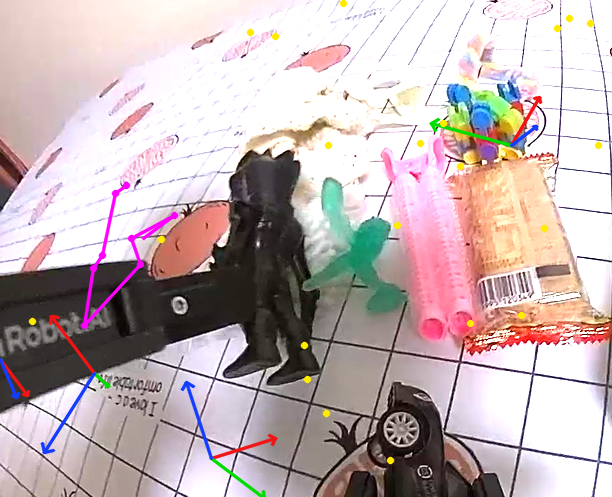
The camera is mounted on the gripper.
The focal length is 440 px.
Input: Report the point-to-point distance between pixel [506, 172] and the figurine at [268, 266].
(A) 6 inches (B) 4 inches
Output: (B)
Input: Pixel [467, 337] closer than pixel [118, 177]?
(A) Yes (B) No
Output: (A)
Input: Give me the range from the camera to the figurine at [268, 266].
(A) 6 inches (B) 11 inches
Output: (A)
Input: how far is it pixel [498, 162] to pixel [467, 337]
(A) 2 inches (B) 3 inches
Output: (B)
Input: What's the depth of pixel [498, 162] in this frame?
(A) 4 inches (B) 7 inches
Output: (B)
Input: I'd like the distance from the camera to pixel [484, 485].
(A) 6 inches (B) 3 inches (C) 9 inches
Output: (B)
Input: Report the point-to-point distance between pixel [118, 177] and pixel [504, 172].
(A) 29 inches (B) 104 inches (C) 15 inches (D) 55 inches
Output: (C)
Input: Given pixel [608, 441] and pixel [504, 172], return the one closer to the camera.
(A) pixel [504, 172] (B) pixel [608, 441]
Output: (B)
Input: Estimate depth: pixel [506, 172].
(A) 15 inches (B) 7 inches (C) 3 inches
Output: (B)
